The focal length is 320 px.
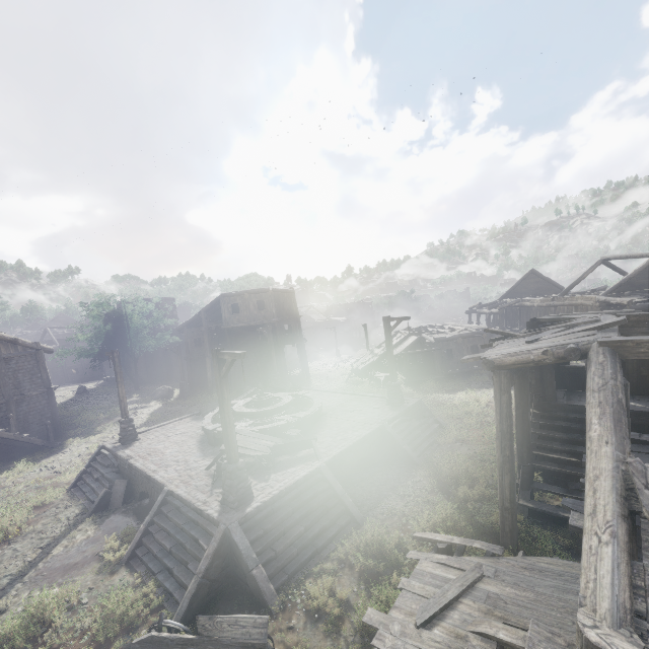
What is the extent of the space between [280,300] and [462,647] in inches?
1162

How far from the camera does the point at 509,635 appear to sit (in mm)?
5086

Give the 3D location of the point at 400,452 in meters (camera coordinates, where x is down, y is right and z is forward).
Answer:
(5.66, 3.34, 14.33)

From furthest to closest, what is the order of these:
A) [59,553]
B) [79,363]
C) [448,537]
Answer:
[79,363] → [59,553] → [448,537]

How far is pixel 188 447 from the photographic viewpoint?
1504cm

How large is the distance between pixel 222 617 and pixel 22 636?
5.64 m

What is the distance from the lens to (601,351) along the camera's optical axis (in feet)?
22.4

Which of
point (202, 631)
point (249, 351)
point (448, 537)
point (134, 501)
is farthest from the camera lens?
point (249, 351)

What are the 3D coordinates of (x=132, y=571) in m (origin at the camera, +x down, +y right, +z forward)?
(7.45, -5.80, 9.79)

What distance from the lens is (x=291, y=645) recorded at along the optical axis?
705cm

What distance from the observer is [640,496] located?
4.43 meters

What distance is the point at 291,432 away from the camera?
13953 mm

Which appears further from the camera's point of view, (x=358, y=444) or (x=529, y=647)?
(x=358, y=444)

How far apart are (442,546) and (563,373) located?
9498 millimetres

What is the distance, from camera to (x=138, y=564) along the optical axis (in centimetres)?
1001

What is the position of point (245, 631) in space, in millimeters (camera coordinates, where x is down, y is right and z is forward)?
(6030, -1545, 6379)

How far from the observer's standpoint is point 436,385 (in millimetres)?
25672

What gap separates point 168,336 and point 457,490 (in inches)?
1391

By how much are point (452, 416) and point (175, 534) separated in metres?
15.9

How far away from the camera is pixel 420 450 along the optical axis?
1469cm

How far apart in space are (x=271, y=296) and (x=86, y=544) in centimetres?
2195

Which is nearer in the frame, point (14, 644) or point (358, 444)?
point (14, 644)

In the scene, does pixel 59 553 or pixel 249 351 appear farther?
pixel 249 351
